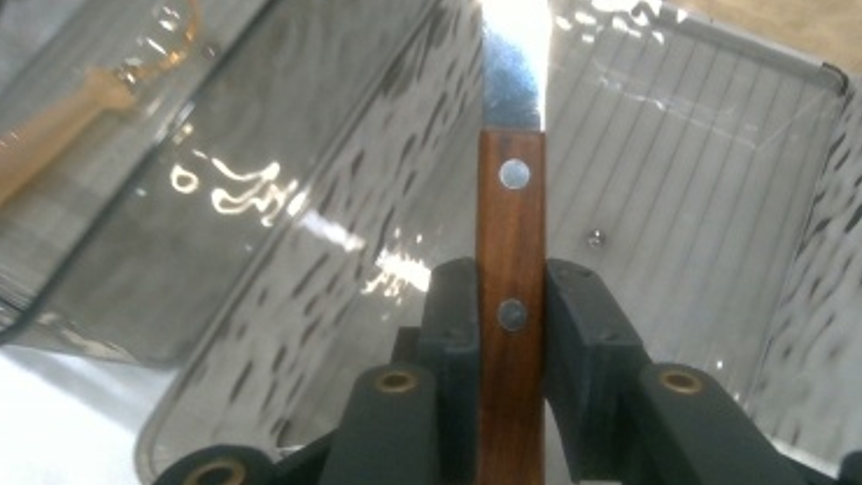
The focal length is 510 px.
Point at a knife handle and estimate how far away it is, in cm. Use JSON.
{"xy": [17, 155], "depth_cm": 20.6}
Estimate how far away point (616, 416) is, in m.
0.071
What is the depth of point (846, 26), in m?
0.212
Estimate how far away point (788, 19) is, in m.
0.221
